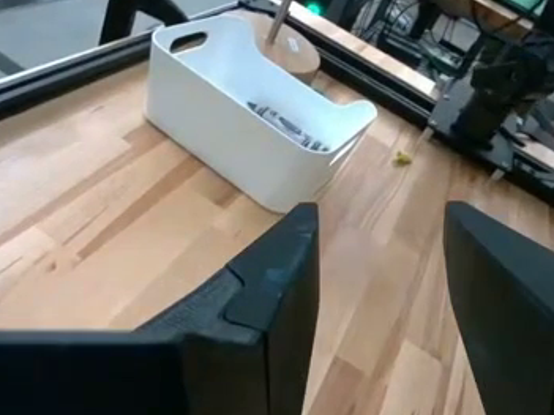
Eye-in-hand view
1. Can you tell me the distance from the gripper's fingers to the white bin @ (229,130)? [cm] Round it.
Close to 34 centimeters.
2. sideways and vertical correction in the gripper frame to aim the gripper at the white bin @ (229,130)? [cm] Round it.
It's 10 centimeters left and 9 centimeters down.
